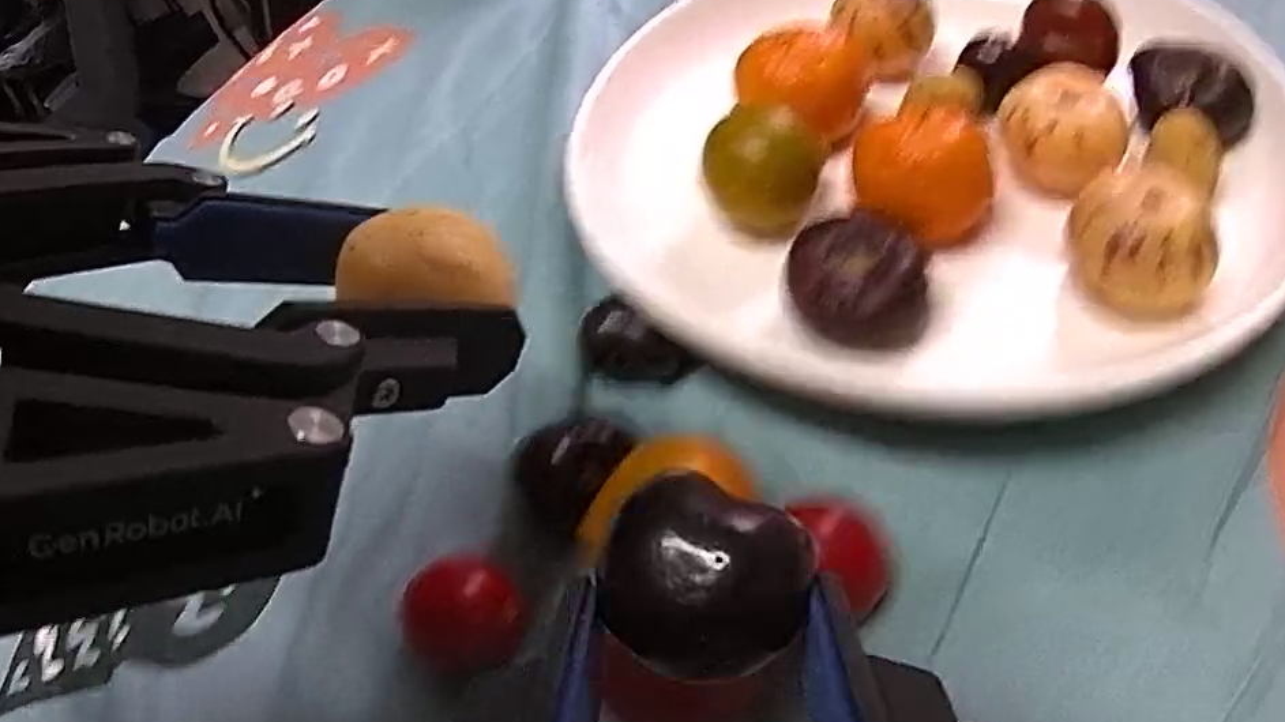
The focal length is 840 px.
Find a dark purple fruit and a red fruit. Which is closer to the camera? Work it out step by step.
Dark purple fruit: pixel (859, 284), depth ≈ 21.9 cm
Red fruit: pixel (465, 616), depth ≈ 19.2 cm
Compare the depths: 19.2 < 21.9
Closer: red fruit
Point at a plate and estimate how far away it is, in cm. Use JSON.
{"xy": [1018, 345], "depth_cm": 22.2}
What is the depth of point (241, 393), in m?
0.093
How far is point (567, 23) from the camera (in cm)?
38.4
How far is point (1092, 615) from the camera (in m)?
0.179
